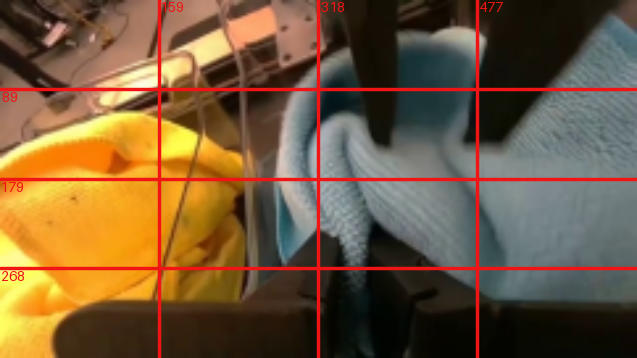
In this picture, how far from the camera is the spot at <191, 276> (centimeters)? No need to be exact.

18

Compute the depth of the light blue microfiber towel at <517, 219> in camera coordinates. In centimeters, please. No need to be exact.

9

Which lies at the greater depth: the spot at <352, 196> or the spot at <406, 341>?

spot at <352, 196>

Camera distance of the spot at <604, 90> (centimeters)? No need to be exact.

9

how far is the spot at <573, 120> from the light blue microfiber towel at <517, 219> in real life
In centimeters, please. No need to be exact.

4

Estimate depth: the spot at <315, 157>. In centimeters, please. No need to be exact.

10

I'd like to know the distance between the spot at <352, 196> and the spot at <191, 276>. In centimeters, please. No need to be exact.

13

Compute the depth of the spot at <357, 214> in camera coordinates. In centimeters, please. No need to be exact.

9

